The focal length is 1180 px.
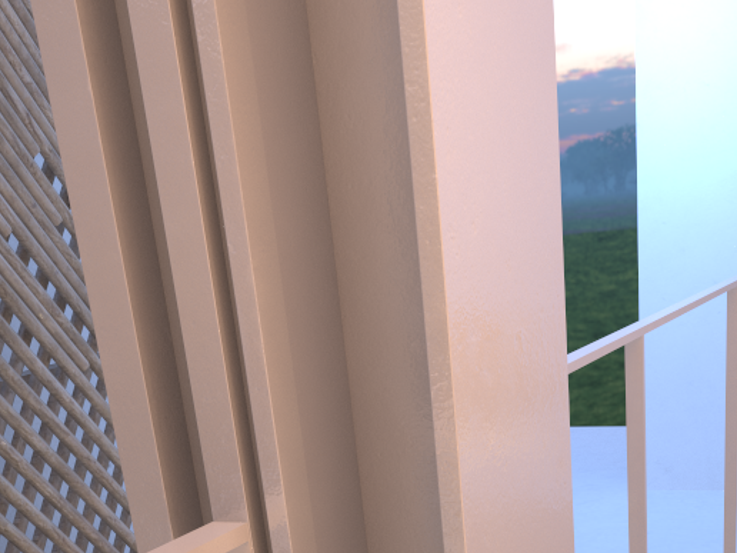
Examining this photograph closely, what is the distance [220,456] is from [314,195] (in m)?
0.12

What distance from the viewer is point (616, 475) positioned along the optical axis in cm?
921

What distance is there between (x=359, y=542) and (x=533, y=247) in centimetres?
15

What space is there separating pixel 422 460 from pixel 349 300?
75mm

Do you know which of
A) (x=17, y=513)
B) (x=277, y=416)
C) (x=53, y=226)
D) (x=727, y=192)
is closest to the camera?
(x=277, y=416)

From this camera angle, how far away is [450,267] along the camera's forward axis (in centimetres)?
46

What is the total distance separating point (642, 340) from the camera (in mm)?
1150

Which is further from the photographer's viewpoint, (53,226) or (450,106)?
(53,226)

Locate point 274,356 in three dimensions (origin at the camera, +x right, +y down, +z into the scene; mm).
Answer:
(-38, 31, 500)

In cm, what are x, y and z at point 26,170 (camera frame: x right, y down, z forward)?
(-76, -20, 299)

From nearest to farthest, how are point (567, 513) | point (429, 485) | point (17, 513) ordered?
point (429, 485) → point (567, 513) → point (17, 513)

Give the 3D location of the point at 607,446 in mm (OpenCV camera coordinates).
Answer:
(2068, 1370, 10380)

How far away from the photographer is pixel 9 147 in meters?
2.94

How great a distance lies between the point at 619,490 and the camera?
867 centimetres

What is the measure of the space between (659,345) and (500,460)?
27.2 ft

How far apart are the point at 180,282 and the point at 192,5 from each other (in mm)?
94

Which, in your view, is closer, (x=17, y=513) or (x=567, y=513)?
(x=567, y=513)

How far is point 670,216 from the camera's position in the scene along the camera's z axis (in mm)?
8471

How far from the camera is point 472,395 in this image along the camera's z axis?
0.48m

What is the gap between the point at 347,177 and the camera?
0.55m

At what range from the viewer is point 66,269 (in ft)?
10.1

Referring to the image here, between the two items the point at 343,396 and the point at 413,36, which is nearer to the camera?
the point at 413,36

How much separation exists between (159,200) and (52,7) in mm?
73
